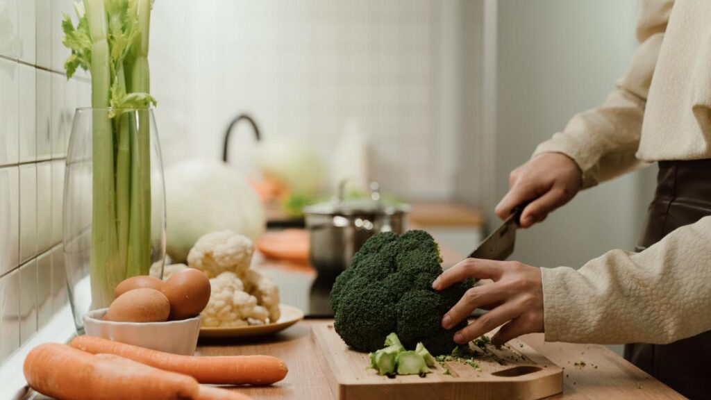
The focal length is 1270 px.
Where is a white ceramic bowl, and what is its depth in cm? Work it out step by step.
Location: (146, 332)
Edge pixels: (84, 325), (196, 339)
Apparent span = sqrt((196 - 84)^2 + (339 - 325)^2) = 113 px
Real span: about 11.6 cm
Distance from the camera = focal length * real span / apparent span = 1270 * 11.6 / 113 = 130.4 cm
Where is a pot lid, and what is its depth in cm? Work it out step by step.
Location: (357, 205)
Edge pixels: (303, 207), (409, 205)
Apparent span = sqrt((409 - 303)^2 + (207 - 205)^2) = 106 px
Real span: about 16.8 cm
Distance from the camera = focal length * real span / apparent span = 1270 * 16.8 / 106 = 201.3 cm
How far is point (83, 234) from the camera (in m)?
1.411
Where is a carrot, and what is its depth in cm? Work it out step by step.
Location: (194, 364)
Edge pixels: (69, 344), (283, 376)
Apparent span = sqrt((283 - 69)^2 + (376 - 344)^2) = 216 px
Real span: about 21.8 cm
Distance from the camera = focal length * real span / apparent span = 1270 * 21.8 / 216 = 128.2 cm
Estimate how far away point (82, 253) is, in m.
1.413
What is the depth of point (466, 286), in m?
1.394
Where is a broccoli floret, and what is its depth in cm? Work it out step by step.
Location: (394, 294)
Edge pixels: (330, 302), (470, 285)
Apparent span = sqrt((470 - 330)^2 + (302 - 285)^2) = 141 px
Real span: about 15.5 cm
Distance from the camera = focal length * real span / apparent span = 1270 * 15.5 / 141 = 139.6 cm
